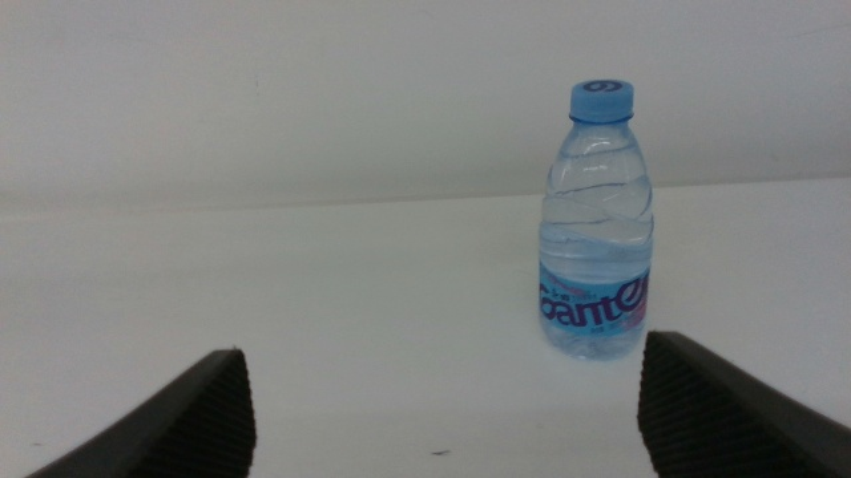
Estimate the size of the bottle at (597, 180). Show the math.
Real size ≈ 16.1 cm
Edge pixels: (597, 80), (597, 359)
Size in the image = 359 − 80 = 279 px
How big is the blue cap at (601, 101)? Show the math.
Real size ≈ 3.0 cm
Edge pixels: (571, 101), (632, 101)
Size in the image = 632 − 571 = 61 px
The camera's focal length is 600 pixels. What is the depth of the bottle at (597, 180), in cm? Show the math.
Depth = focal length × real size / size in the image = 600 × 16.1 / 279 = 34.6 cm
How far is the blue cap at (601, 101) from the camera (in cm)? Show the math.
Depth = focal length × real size / size in the image = 600 × 3.0 / 61 = 29.5 cm
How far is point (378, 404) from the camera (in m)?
0.365
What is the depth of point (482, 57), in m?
0.595
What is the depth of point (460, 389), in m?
0.372
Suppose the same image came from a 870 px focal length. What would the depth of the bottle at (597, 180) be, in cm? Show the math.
Depth = focal length × real size / size in the image = 870 × 16.1 / 279 = 50.2 cm
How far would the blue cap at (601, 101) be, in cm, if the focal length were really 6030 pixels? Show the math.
Depth = focal length × real size / size in the image = 6030 × 3.0 / 61 = 296.6 cm
